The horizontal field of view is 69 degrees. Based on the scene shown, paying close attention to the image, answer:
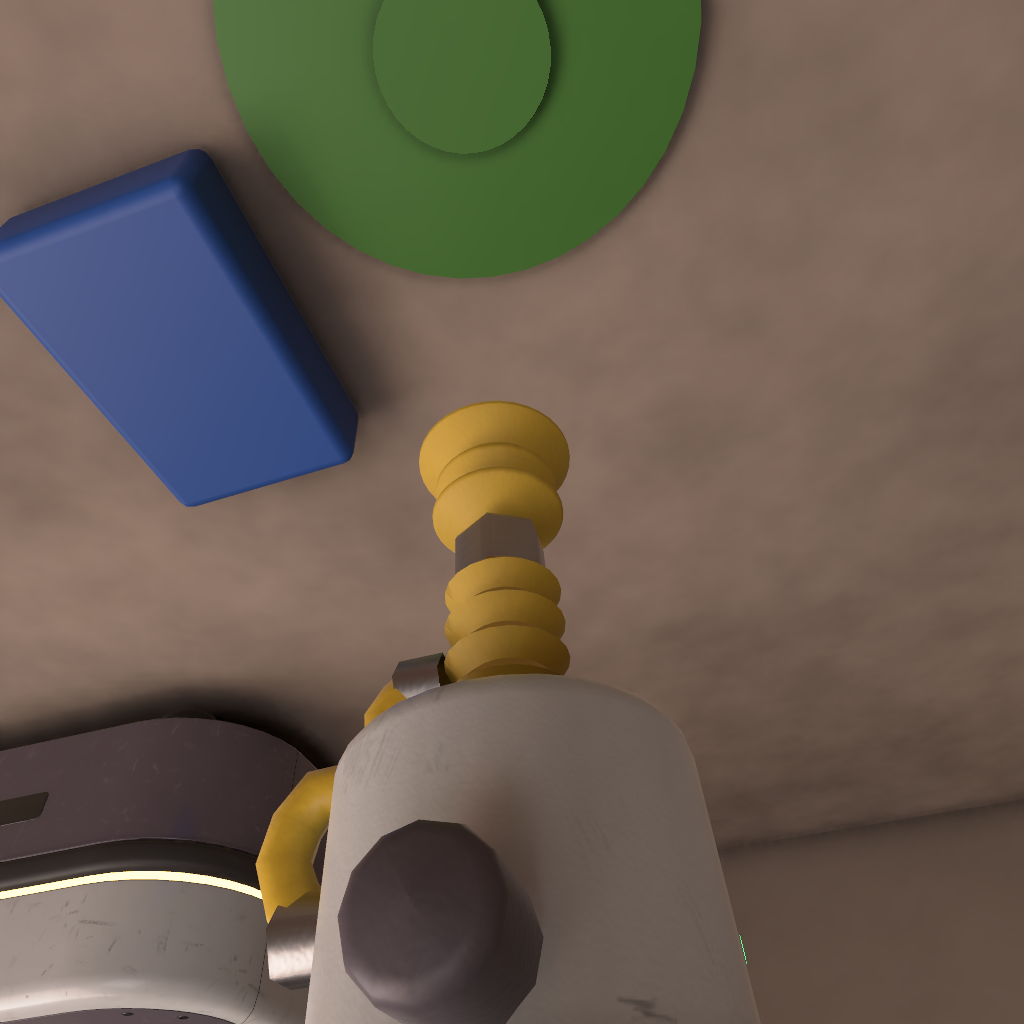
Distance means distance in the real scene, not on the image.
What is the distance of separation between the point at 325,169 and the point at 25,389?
0.245 meters

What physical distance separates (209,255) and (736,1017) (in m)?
0.381

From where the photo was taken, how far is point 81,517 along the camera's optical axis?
540 millimetres

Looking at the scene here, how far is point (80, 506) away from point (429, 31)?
0.396 m

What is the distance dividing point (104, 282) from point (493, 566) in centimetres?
35.4

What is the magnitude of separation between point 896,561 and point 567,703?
64.0 cm

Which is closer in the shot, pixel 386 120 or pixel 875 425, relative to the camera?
pixel 386 120

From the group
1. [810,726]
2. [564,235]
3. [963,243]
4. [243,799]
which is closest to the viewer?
[564,235]

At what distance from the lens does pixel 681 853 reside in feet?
0.211

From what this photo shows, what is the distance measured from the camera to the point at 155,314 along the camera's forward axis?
1.249 feet

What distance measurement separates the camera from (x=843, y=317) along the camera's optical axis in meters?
0.462

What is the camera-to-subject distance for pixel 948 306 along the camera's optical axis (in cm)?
46.1

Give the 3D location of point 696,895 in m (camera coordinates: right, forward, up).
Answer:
(0.015, 0.062, -0.032)

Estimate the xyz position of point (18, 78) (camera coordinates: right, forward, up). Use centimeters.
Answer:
(-23.0, 34.9, 20.2)

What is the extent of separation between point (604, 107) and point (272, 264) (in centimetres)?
19.3

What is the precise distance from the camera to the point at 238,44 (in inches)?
13.27

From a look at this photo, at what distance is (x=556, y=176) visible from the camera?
1.256 ft

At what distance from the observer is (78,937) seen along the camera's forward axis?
537 millimetres

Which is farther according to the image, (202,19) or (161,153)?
(161,153)

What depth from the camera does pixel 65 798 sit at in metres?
0.625

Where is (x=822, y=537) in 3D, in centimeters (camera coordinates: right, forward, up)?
(24.9, 60.0, -2.0)

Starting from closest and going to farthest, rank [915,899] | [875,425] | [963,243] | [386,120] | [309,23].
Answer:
[309,23], [386,120], [963,243], [875,425], [915,899]

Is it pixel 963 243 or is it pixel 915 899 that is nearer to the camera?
pixel 963 243
